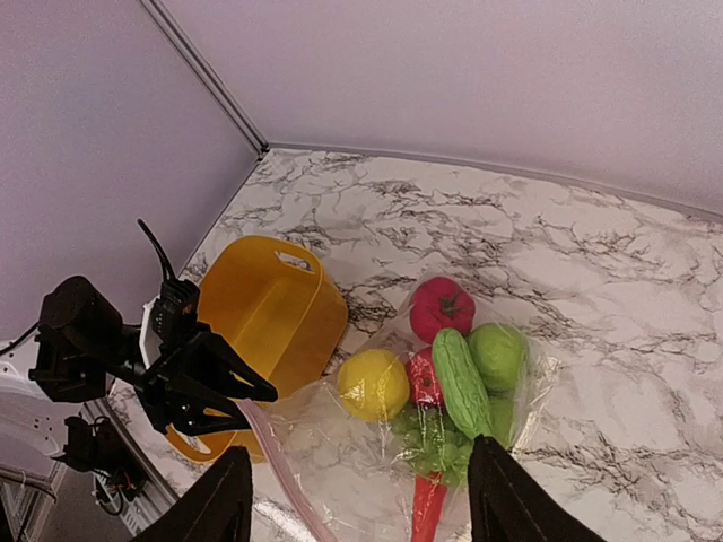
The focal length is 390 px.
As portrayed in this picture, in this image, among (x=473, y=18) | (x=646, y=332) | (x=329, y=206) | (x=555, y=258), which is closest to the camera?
(x=646, y=332)

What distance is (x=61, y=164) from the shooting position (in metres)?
0.59

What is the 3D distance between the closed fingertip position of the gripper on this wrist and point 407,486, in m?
0.38

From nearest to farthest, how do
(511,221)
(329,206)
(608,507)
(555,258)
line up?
(608,507)
(555,258)
(511,221)
(329,206)

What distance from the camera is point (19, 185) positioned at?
52.8cm

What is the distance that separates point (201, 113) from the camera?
0.82m

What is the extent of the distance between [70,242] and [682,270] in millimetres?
1032

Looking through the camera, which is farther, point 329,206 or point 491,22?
point 329,206

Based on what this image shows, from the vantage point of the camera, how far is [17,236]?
543 millimetres

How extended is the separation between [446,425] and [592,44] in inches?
17.92

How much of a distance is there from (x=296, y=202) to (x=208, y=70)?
0.39 m

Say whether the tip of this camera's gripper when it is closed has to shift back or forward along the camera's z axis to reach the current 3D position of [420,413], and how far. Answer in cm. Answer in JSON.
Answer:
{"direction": "forward", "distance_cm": 27.7}

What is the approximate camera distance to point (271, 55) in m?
0.65

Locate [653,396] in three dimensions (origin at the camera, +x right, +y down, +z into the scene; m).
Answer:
(0.344, 0.147, 0.335)

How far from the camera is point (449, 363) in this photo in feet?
1.13

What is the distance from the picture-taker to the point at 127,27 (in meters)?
0.61

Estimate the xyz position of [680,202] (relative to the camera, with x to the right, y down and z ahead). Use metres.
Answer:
(0.488, -0.097, 0.430)

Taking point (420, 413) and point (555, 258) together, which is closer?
point (420, 413)

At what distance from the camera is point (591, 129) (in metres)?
0.45

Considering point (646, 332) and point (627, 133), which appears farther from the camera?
point (627, 133)

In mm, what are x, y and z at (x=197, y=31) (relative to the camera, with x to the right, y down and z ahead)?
(-325, -496, 670)

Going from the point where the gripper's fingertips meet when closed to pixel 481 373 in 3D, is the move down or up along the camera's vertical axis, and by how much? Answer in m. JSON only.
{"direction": "down", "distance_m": 0.055}

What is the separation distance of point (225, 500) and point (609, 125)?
0.57 metres

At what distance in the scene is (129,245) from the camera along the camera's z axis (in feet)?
2.46

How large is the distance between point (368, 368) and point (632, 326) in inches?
12.82

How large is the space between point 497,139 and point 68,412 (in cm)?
103.9

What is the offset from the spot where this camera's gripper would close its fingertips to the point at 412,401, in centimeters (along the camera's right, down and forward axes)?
(6.1, 8.5, 28.8)
